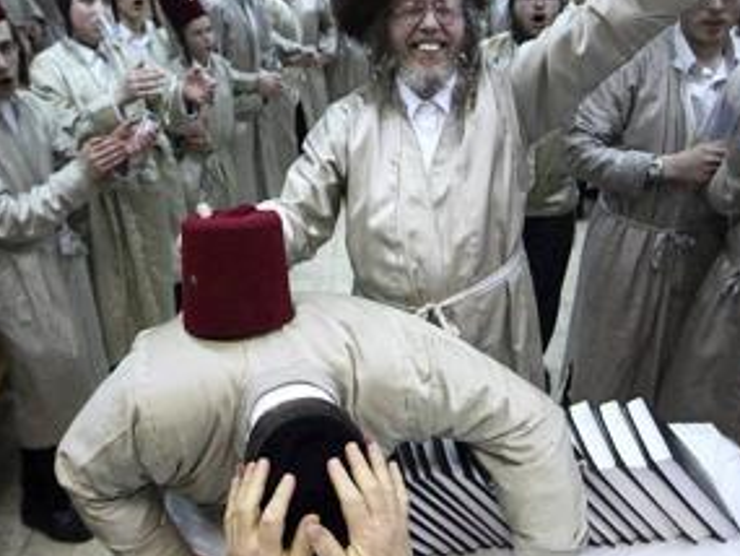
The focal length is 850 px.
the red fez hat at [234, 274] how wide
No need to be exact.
~17 cm
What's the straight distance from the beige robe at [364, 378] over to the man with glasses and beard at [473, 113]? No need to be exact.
~66 cm
